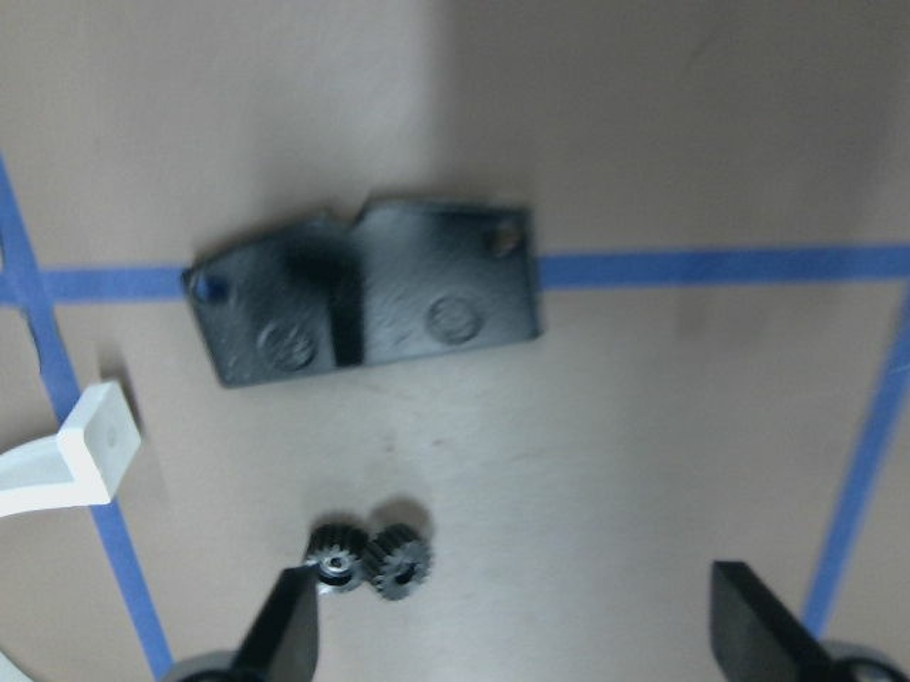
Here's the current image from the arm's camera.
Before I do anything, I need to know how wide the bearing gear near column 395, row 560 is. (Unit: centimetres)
2.1 cm
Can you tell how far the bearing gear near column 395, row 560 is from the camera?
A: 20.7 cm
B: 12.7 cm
A: 20.7 cm
